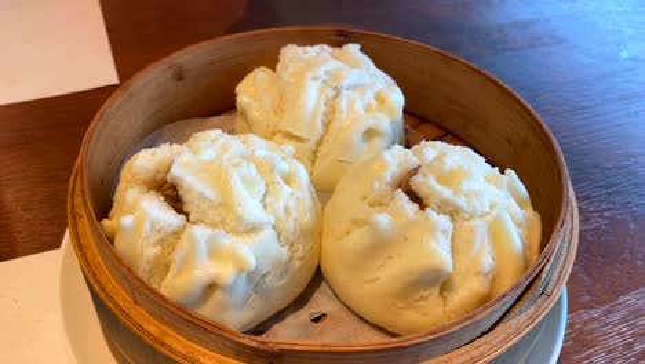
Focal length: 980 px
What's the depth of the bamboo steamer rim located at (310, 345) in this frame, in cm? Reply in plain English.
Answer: Seen from the camera, the bamboo steamer rim located at (310, 345) lies at a depth of 29.7 centimetres.
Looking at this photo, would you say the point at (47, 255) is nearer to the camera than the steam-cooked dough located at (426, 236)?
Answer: No
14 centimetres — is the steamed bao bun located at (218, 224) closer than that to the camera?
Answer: No
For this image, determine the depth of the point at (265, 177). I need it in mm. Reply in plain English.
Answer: Seen from the camera, the point at (265, 177) lies at a depth of 356 millimetres.
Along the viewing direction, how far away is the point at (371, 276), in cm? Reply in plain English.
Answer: The range from the camera to the point at (371, 276) is 34.7 centimetres.
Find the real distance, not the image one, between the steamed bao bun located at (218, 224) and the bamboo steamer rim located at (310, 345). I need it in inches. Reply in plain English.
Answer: The Euclidean distance from the steamed bao bun located at (218, 224) to the bamboo steamer rim located at (310, 345) measures 2.4 inches.
